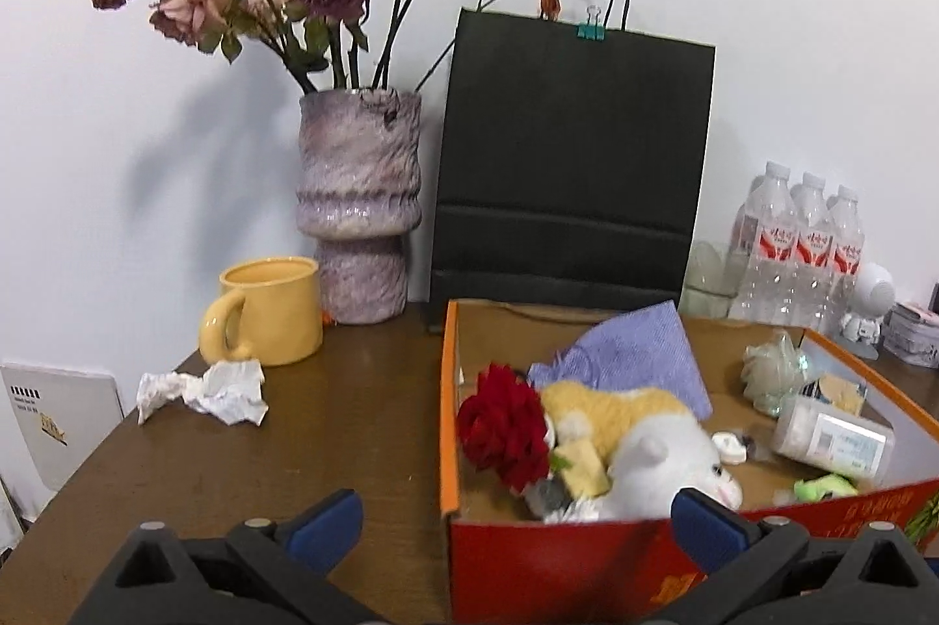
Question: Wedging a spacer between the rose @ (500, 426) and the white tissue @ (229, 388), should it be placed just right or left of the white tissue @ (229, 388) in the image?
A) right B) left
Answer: A

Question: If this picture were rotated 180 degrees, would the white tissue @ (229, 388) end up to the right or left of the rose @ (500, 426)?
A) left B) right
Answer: B

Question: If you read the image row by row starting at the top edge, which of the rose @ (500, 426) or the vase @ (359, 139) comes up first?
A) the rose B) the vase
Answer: B

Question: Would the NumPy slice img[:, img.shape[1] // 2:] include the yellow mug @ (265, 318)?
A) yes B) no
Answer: B

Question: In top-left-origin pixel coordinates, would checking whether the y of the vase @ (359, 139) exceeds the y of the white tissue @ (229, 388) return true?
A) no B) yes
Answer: A

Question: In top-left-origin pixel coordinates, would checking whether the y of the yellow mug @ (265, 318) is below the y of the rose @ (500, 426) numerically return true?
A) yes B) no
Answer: A

